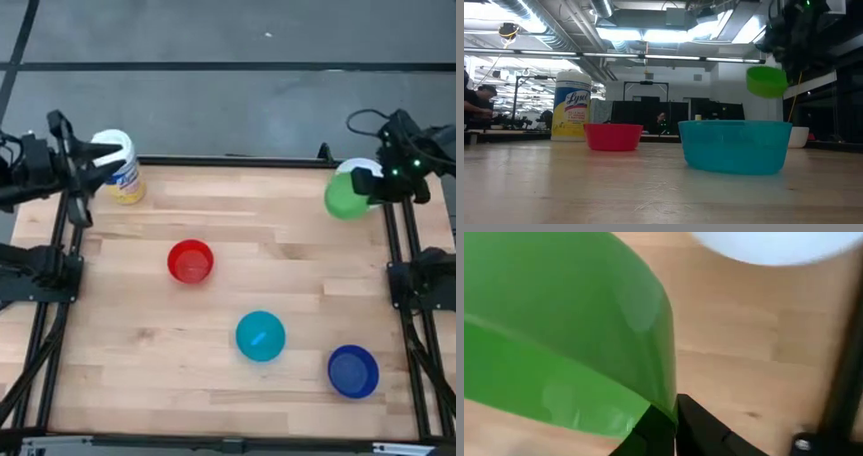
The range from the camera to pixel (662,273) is 25.7 centimetres.
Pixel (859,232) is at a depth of 17.5 centimetres.
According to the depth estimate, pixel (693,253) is 24.6 centimetres from the camera.
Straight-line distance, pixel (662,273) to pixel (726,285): 5.7 centimetres.
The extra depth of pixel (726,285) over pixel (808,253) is 6.0 centimetres.
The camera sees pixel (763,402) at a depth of 26.9 centimetres.
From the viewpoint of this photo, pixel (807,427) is 26.4 centimetres away.
